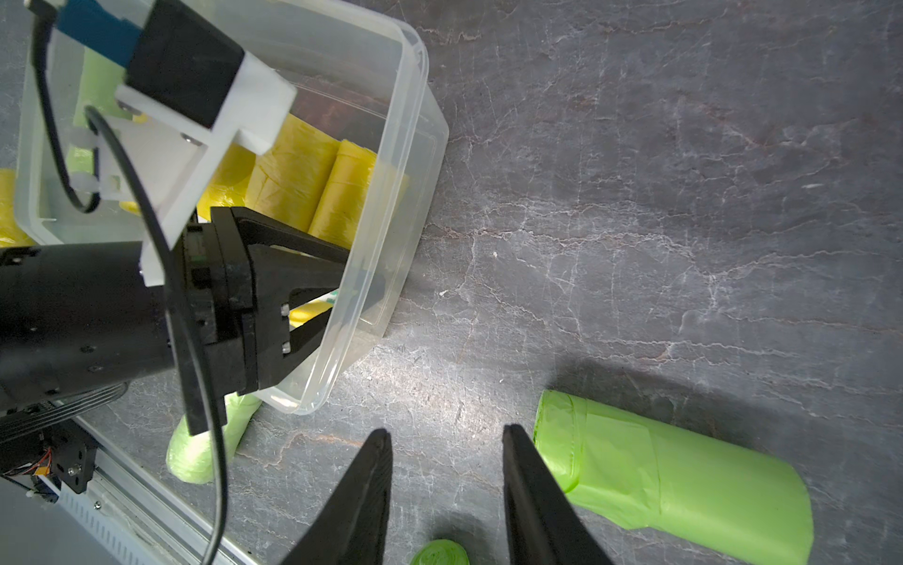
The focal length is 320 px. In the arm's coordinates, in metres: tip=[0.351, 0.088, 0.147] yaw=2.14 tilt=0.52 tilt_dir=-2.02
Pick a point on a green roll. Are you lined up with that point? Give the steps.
Green roll: at (653, 475)
Going straight down, the gripper lands at: (502, 343)
Error right in the image ≈ 0.085 m
Error up in the image ≈ -0.049 m
Image right, in the arm's axes = (cos(yaw), sin(yaw)) = (cos(2.14), sin(2.14)) = (-0.539, 0.842)
Image up, in the arm's axes = (-sin(yaw), cos(yaw)) = (-0.842, -0.539)
Move = error right * image right + error up * image up = 0.085 * (-0.539, 0.842) + (-0.049) * (-0.842, -0.539) = (-0.005, 0.098) m
Target = tip + move = (0.351, 0.088) + (-0.005, 0.098) = (0.346, 0.186) m
Distance to move = sqrt((-0.005)^2 + 0.098^2) = 0.098 m
Lined up (within 0.02 m)? 0.098 >= 0.02, so no
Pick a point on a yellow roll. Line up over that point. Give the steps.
Yellow roll: at (334, 226)
Going straight down, the gripper lands at: (502, 343)
Error right in the image ≈ -0.114 m
Error up in the image ≈ 0.078 m
Image right, in the arm's axes = (cos(yaw), sin(yaw)) = (cos(2.14), sin(2.14)) = (-0.539, 0.842)
Image up, in the arm's axes = (-sin(yaw), cos(yaw)) = (-0.842, -0.539)
Move = error right * image right + error up * image up = -0.114 * (-0.539, 0.842) + 0.078 * (-0.842, -0.539) = (-0.004, -0.138) m
Target = tip + move = (0.351, 0.088) + (-0.004, -0.138) = (0.347, -0.050) m
Distance to move = sqrt((-0.004)^2 + (-0.138)^2) = 0.138 m
Lined up to begin with (within 0.02 m)? 0.138 >= 0.02, so no
